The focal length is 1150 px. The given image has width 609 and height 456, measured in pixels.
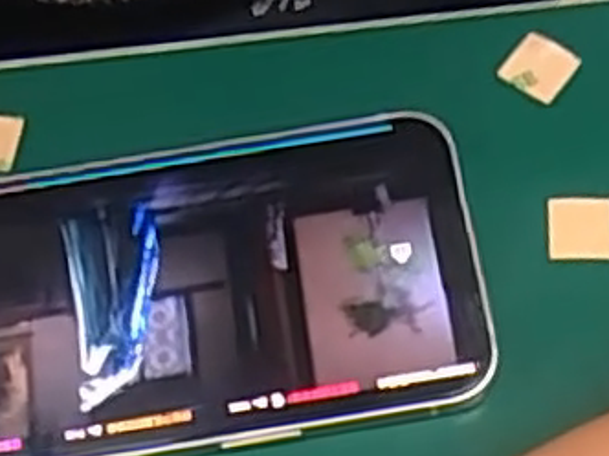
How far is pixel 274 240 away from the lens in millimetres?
258

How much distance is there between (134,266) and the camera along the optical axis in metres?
0.258

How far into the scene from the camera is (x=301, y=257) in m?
0.255

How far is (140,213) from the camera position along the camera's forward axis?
0.263m

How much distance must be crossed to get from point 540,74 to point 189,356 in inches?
4.33

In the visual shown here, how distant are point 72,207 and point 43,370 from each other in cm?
3.9

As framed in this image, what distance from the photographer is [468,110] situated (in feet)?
0.925

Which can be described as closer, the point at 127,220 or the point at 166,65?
the point at 127,220

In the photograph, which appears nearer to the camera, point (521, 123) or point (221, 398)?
point (221, 398)

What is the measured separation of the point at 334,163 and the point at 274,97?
1.43 inches

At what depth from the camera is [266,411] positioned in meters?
0.241

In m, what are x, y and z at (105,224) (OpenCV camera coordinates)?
(-0.045, -0.001, 0.264)

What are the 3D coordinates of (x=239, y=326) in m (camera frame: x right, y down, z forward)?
(-0.014, 0.022, 0.250)

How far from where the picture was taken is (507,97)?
11.07 inches

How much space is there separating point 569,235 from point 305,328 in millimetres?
65

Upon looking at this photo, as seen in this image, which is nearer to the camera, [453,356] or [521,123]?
[453,356]

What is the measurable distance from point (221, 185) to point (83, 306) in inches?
1.62

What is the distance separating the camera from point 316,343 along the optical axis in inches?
9.67

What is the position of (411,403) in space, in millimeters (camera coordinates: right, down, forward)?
(22, 37, 238)

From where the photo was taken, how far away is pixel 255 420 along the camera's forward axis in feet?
0.791

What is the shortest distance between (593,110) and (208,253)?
101 mm
